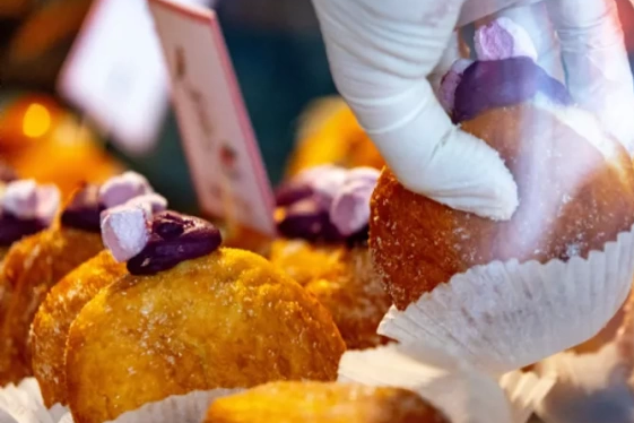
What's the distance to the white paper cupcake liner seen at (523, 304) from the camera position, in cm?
Estimated at 43 cm.
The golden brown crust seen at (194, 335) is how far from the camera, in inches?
It's roughly 18 in from the lens.
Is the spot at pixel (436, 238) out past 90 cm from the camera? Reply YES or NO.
NO
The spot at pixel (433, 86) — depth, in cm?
Roughly 43 cm.
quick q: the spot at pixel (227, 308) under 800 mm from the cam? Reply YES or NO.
YES
